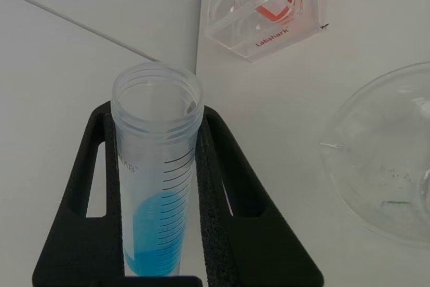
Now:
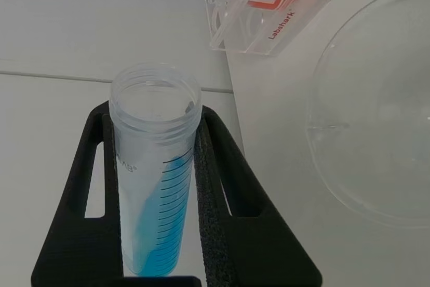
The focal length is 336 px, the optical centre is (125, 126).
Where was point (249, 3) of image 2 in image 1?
[258, 7]
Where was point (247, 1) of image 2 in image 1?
[259, 5]
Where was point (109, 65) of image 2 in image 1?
[90, 11]
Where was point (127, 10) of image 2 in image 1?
out of view
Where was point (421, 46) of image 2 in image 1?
[382, 99]
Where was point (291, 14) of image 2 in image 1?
[285, 31]
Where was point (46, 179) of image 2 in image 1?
[0, 109]
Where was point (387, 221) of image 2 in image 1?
[303, 227]
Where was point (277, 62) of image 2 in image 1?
[250, 68]
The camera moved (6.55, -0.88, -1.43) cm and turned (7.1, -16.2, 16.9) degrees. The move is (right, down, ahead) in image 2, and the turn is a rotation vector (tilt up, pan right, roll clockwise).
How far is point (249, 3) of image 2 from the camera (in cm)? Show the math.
Match in image 1: (258, 7)
Lens distortion: small
Without the rotation = (258, 7) rotated by (-7.1, 16.2, -16.9) degrees = (332, -13)
Disparity in x = 332 - 249 = 83 px
Pixels from centre = 332 - 125 = 207 px
Depth = (focal length * move right - pixels from centre * move ahead) / disparity = (336 * 6.55 - 207 * (-1.43)) / 83 = (2200.8 - (-296.01)) / 83 = 2496.81 / 83 = 30.1 cm
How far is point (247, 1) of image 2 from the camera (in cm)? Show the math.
Match in image 1: (259, 5)
Lens distortion: small
Without the rotation = (259, 5) rotated by (-7.1, 16.2, -16.9) degrees = (333, -16)
Disparity in x = 333 - 247 = 86 px
Pixels from centre = 333 - 125 = 208 px
Depth = (focal length * move right - pixels from centre * move ahead) / disparity = (336 * 6.55 - 208 * (-1.43)) / 86 = (2200.8 - (-297.44)) / 86 = 2498.24 / 86 = 29.0 cm
